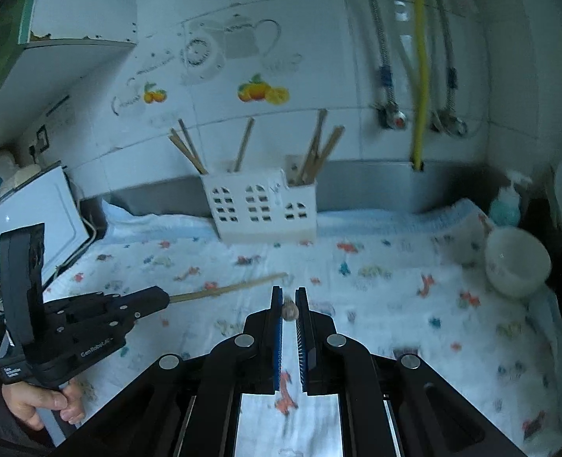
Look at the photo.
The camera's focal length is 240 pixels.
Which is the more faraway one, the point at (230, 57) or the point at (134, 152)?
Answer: the point at (134, 152)
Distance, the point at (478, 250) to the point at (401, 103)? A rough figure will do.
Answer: roughly 315 millimeters
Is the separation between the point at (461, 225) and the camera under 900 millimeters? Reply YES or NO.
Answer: YES
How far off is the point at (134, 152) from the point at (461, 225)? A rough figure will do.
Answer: roughly 739 millimeters
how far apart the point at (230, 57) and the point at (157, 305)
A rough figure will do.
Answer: roughly 447 millimeters
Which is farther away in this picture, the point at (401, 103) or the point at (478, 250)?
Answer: the point at (401, 103)
